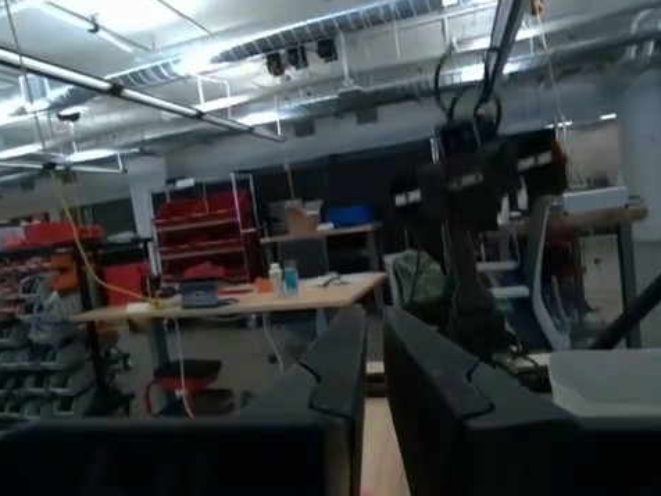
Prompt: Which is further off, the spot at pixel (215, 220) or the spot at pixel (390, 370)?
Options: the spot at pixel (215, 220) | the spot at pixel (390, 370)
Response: the spot at pixel (215, 220)

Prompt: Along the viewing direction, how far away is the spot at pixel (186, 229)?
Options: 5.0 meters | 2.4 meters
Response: 5.0 meters

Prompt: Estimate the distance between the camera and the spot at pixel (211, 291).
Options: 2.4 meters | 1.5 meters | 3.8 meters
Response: 2.4 meters

